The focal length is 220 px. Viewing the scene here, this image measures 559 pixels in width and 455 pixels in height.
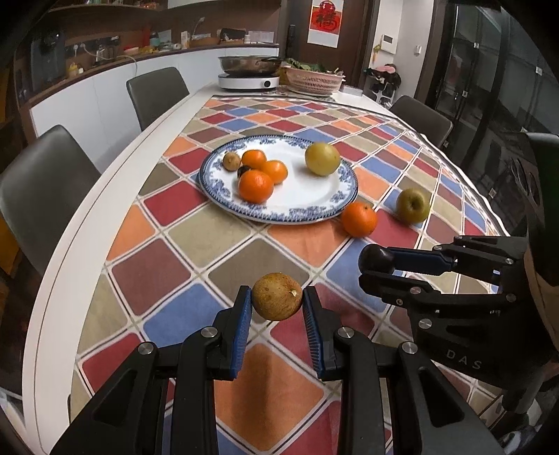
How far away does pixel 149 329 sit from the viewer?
0.144m

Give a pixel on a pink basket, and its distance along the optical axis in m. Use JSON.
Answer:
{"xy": [314, 81], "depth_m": 0.618}

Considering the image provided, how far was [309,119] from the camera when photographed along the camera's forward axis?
0.473 metres

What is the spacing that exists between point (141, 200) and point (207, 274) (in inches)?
6.06

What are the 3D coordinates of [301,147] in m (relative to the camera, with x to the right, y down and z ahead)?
(0.041, -0.154, 0.341)

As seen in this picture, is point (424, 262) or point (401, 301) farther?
point (424, 262)

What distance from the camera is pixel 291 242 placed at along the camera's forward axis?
21.7 centimetres

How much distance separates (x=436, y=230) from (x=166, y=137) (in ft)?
1.696

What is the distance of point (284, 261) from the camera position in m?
0.201

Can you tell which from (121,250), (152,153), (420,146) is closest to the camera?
(121,250)

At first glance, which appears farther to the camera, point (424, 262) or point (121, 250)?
point (121, 250)

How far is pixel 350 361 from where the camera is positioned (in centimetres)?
6.0

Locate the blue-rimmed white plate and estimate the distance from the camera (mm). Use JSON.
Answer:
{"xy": [314, 198], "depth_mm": 260}

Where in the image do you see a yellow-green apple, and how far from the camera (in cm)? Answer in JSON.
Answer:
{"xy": [322, 157], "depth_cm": 26.6}

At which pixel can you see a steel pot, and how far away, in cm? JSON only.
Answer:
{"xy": [247, 65], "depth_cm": 58.9}

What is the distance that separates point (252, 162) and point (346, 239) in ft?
0.514

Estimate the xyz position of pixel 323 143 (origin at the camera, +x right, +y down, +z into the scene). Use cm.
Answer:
(6.4, -13.0, 27.1)

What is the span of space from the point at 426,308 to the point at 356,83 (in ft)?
8.449

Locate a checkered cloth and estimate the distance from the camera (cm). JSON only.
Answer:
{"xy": [167, 266], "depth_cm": 18.5}

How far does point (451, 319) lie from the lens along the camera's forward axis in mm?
75

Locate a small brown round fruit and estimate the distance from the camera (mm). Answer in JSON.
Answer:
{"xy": [277, 296], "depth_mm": 102}

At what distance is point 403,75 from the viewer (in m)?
1.395

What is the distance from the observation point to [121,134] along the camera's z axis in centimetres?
82.4
